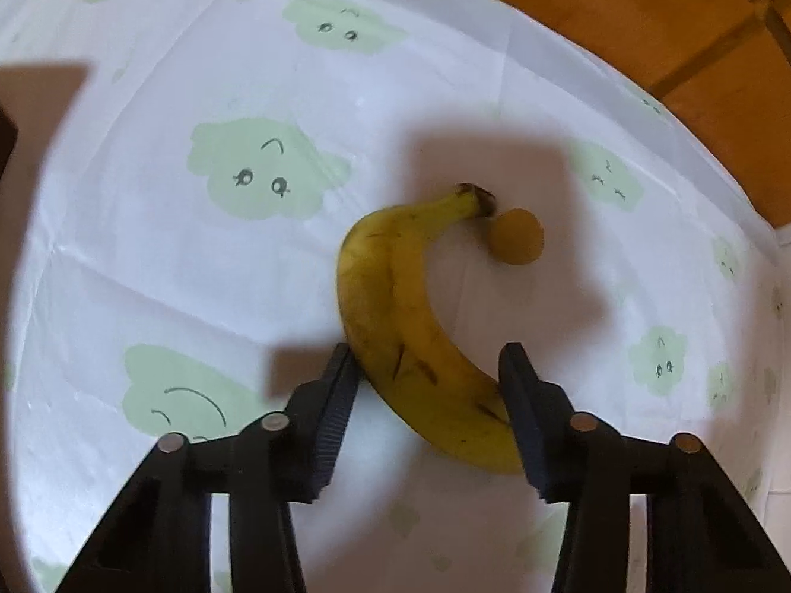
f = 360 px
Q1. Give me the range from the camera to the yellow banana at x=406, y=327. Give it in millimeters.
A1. 107 mm

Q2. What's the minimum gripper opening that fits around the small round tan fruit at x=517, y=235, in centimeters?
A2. 2.7 cm

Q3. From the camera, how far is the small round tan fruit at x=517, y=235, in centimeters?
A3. 14.8 cm

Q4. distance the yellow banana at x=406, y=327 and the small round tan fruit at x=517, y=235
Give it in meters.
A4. 0.067 m

